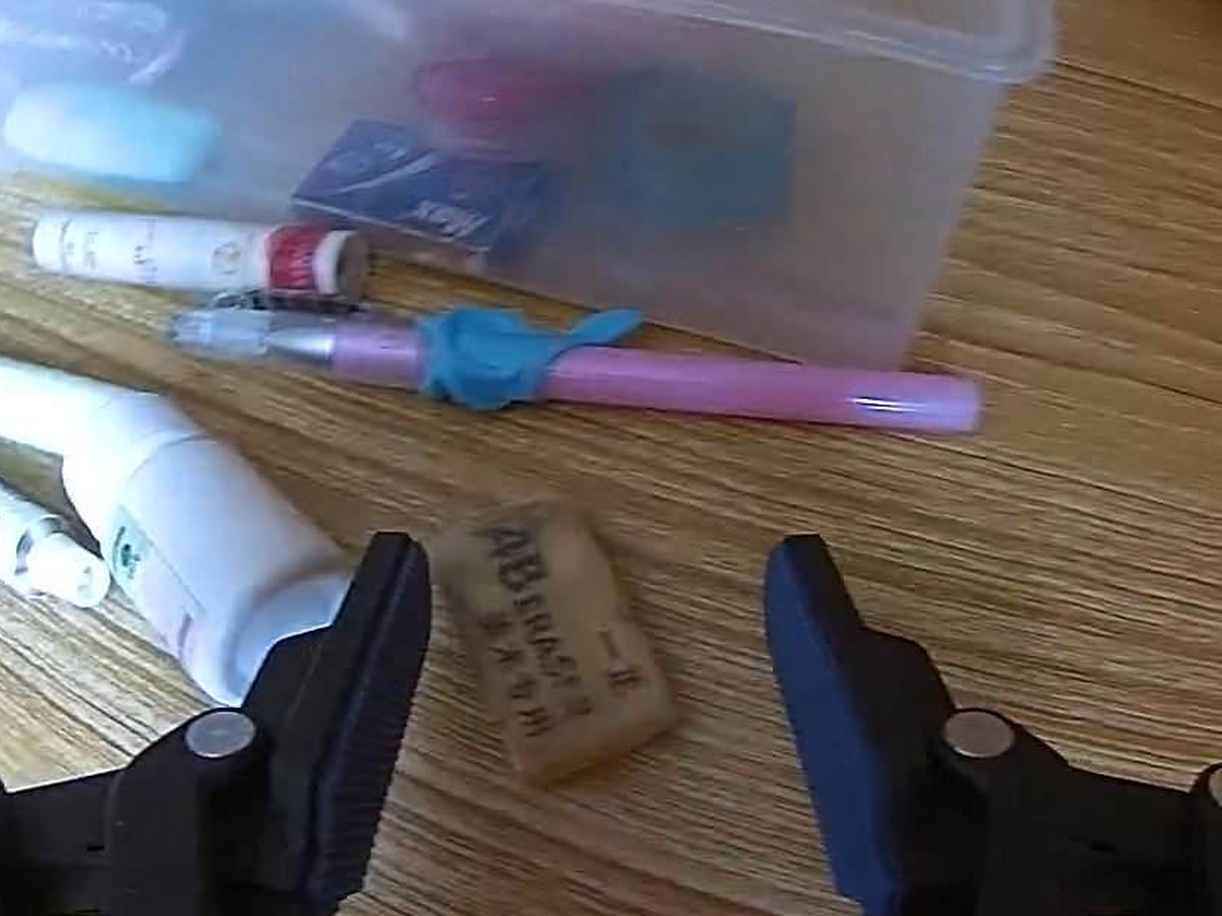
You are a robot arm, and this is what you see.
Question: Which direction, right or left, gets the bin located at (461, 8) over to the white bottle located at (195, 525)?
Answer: left

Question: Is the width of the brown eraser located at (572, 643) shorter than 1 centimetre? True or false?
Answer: False

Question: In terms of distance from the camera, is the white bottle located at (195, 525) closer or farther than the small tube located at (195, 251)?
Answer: closer

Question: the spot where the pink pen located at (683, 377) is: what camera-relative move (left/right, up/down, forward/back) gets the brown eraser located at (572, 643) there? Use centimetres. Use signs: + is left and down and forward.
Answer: -1.8, -3.6, 2.9

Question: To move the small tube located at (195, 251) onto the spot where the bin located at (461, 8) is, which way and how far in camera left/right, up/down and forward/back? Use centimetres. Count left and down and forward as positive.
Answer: -6.2, -2.7, -5.5

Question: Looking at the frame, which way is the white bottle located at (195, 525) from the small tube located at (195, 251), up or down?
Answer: down

